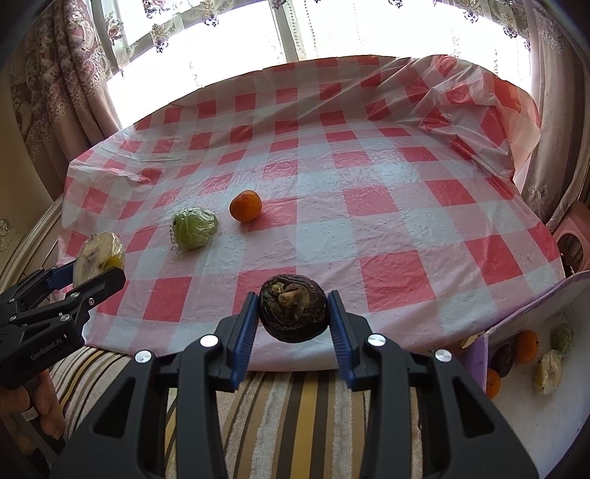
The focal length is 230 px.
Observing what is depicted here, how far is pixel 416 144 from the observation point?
336mm

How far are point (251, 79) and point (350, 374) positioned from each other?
65.7 cm

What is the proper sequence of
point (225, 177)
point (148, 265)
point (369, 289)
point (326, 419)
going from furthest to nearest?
point (225, 177) > point (148, 265) > point (369, 289) > point (326, 419)

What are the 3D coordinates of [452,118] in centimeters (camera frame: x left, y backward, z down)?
(-28.9, -29.4, -22.7)

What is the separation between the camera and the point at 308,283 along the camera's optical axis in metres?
0.117

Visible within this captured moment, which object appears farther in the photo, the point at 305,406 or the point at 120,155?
the point at 120,155

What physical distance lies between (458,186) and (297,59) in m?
0.617

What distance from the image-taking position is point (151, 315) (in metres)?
0.199

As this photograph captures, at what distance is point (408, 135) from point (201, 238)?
0.410 meters

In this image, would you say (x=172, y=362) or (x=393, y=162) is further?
(x=393, y=162)

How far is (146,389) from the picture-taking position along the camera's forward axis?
1.88 inches

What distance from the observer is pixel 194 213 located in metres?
0.249

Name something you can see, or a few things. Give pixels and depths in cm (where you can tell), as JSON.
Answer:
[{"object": "striped cushion", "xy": [295, 424], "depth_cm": 10.9}, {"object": "white bin", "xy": [546, 416]}, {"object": "red-checked tablecloth", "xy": [387, 206], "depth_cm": 23.8}, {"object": "pink stool", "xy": [570, 239]}]

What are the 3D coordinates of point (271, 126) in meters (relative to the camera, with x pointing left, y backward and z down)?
(0.054, -0.504, -0.286)

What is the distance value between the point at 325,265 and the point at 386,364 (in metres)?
0.140

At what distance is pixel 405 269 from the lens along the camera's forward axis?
0.584 feet

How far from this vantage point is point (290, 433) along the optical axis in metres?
0.104

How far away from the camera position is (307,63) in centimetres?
46.1
